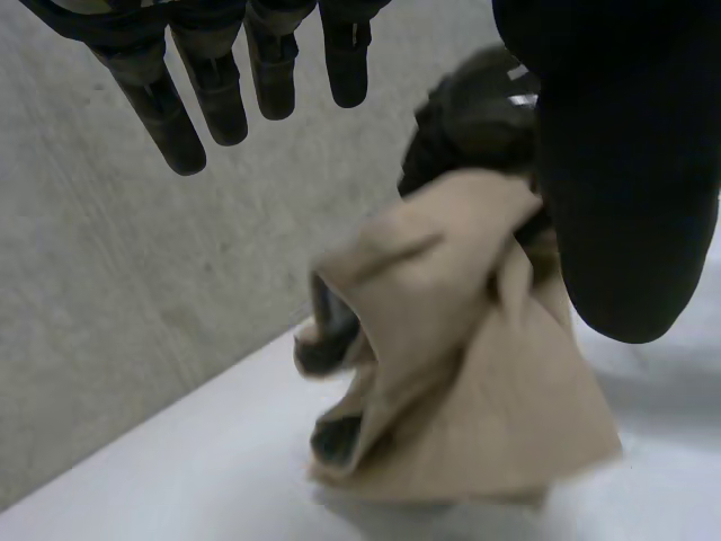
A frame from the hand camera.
What is the range offset of the point at 285,234 behind the point at 90,77? roughly 0.164 m
